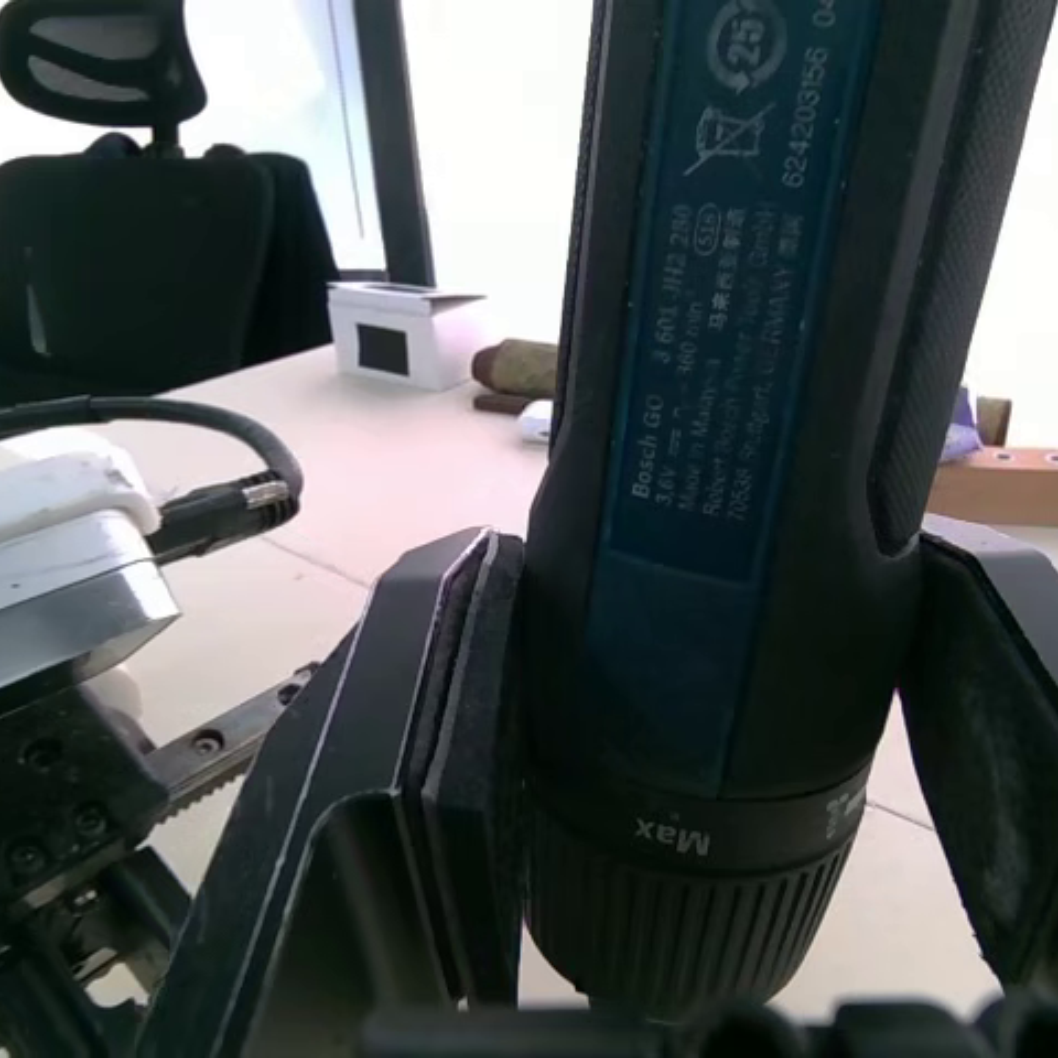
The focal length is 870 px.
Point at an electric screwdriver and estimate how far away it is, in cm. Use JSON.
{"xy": [796, 166], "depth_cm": 6.1}
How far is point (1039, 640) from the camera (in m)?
0.066
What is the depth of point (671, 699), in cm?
7.6
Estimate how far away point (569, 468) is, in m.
0.074
